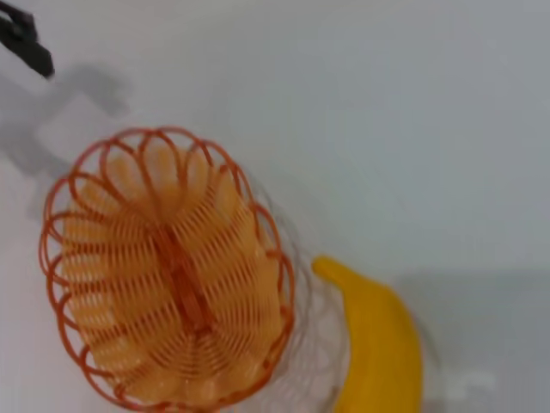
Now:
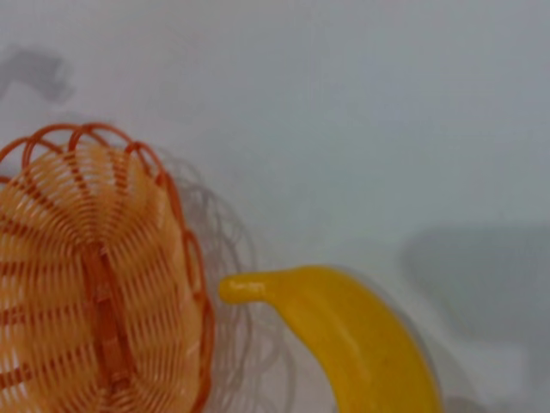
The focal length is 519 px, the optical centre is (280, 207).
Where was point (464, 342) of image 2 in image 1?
[444, 346]
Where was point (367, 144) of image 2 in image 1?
[382, 174]
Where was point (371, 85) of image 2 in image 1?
[391, 125]
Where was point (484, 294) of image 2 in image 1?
[464, 309]
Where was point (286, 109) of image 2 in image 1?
[316, 136]
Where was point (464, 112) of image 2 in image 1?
[466, 158]
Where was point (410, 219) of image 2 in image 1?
[411, 241]
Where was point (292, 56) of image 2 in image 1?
[326, 92]
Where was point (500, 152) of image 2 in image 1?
[491, 195]
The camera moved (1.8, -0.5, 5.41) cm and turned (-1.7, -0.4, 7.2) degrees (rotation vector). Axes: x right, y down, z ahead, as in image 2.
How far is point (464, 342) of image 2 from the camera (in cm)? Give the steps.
Match in image 1: (444, 346)
Lens distortion: small
Without the rotation = (444, 346) rotated by (1.7, 0.4, -7.2) degrees = (462, 308)
Disparity in y = 308 - 342 = -34 px
Pixels from centre = 308 - 207 = 101 px
Depth = (focal length × move down - pixels from centre × move ahead) / disparity = (519 × (-0.5) - 101 × 5.41) / (-34) = (-259.5 - 546.41) / (-34) = -805.91 / (-34) = 23.7 cm
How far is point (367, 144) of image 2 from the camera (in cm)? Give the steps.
Match in image 1: (382, 174)
Lens distortion: small
Without the rotation = (382, 174) rotated by (1.7, 0.4, -7.2) degrees = (380, 146)
Disparity in x = 380 - 367 = 13 px
Pixels from centre = 380 - 280 = 100 px
Depth = (focal length × move right - pixels from centre × move ahead) / disparity = (519 × 1.8 - 100 × 5.41) / 13 = (934.2 - 541) / 13 = 393.2 / 13 = 30.2 cm
